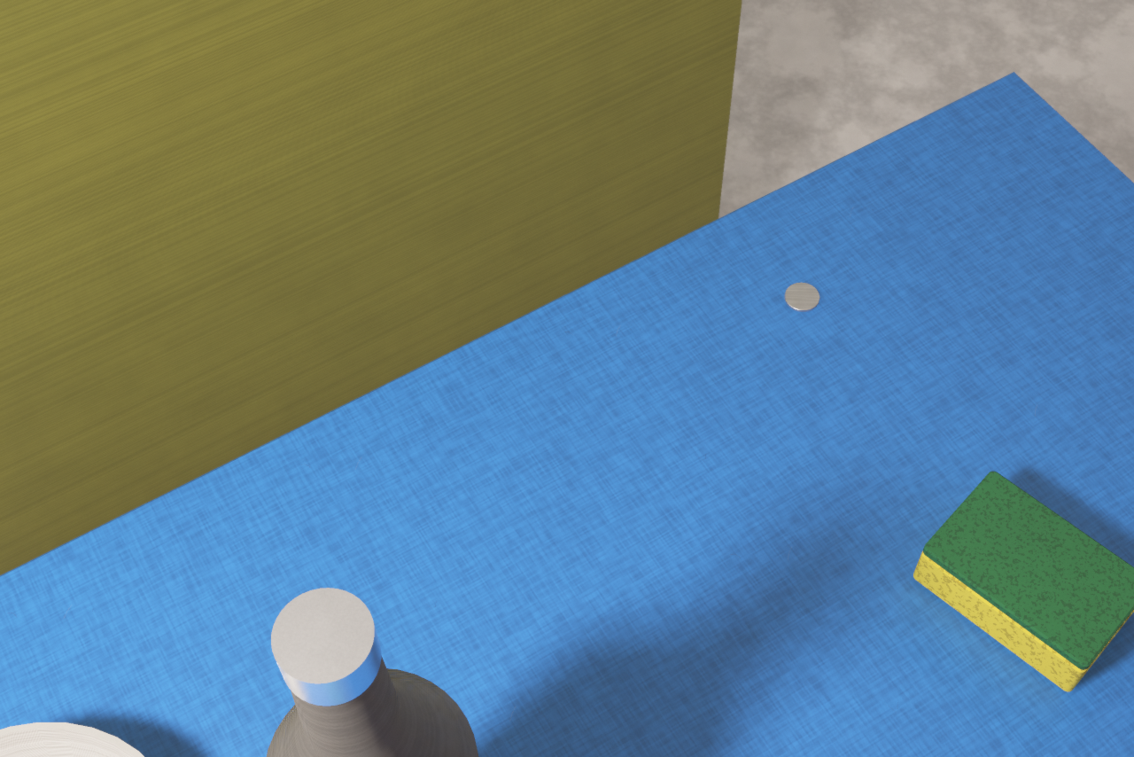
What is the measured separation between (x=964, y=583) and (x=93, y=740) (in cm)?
41.7

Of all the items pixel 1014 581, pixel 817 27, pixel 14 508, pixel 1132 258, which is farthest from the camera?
pixel 817 27

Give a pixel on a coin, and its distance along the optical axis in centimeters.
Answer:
(802, 297), 87.5 centimeters

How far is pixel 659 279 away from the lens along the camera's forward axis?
0.886 meters

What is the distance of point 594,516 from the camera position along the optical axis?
0.800m

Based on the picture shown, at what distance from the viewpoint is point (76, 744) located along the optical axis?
2.260 ft

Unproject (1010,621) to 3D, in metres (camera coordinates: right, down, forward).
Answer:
(0.215, 0.118, 0.735)

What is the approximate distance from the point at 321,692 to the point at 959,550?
0.408 meters

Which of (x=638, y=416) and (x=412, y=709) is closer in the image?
(x=412, y=709)

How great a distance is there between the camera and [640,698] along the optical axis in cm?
74.4

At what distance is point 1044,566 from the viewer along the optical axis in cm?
74.2

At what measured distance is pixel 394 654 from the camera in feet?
2.489

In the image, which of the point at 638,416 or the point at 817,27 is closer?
the point at 638,416

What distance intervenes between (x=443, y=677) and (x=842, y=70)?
1.354 m

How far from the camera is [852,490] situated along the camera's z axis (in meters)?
0.807

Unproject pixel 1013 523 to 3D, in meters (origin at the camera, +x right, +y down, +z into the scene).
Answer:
(0.222, 0.072, 0.756)

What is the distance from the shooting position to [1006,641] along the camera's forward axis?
750 mm

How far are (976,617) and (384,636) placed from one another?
29.6cm
